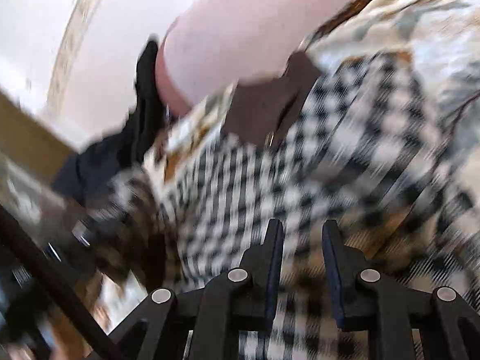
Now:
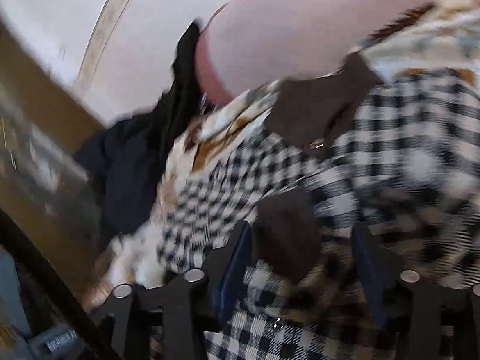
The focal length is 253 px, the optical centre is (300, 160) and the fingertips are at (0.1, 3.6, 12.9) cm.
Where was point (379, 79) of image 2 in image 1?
[324, 71]
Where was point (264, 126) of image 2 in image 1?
[222, 129]
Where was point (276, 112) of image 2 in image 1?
[232, 115]
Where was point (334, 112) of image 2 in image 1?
[283, 107]
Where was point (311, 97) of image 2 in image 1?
[261, 96]
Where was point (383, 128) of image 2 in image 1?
[327, 116]
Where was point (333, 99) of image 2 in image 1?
[281, 95]
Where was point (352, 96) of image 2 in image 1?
[298, 90]
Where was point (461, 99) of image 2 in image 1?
[392, 79]
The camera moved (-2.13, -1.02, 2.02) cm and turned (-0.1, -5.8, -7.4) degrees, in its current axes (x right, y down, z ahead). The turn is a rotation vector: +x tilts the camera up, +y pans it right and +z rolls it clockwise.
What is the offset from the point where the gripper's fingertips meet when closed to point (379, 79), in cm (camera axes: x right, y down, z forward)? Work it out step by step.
Same point in image 1: (324, 71)
Lens distortion: too large to triangulate
Estimated depth: about 26.9 cm
Right of the camera: about 9.1 cm
Down from the camera: about -9.2 cm
Offset = (right, down, depth) - fingertips = (9.1, -9.2, 26.9) - (0.1, 3.6, 12.9) = (9.0, -12.8, 14.0) cm
Between the fingers? no
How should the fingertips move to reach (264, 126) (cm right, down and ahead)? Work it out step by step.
Same point in image 1: (222, 129)
Lens distortion: too large to triangulate
Estimated depth: about 35.7 cm
Right of the camera: about -5.2 cm
Down from the camera: about -4.9 cm
Offset = (right, down, depth) - fingertips = (-5.2, -4.9, 35.7) - (0.1, 3.6, 12.9) = (-5.3, -8.5, 22.8) cm
Between the fingers? no
